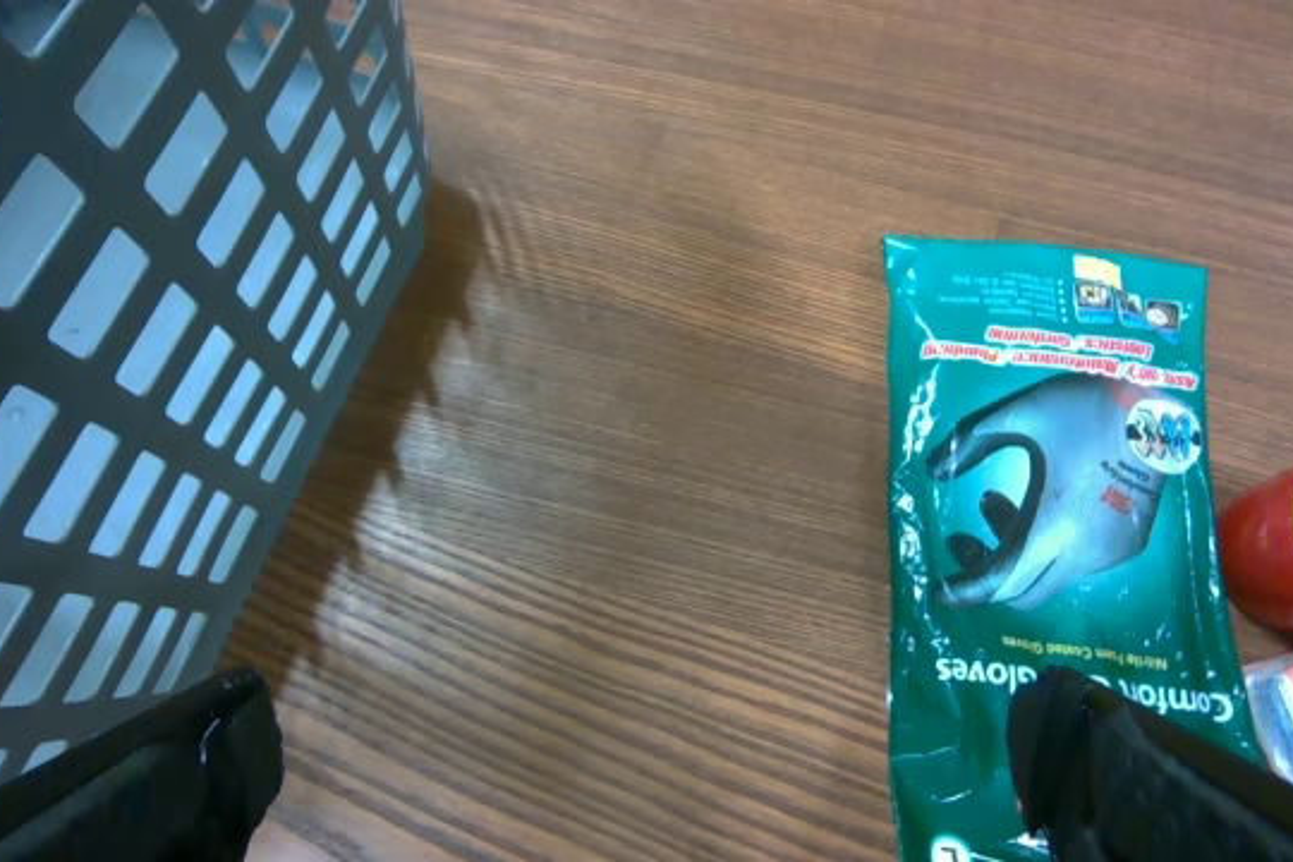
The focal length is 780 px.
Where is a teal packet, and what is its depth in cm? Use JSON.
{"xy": [1049, 482], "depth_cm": 30.2}
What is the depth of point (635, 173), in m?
0.368
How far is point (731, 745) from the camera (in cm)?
28.6
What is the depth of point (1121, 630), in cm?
28.5
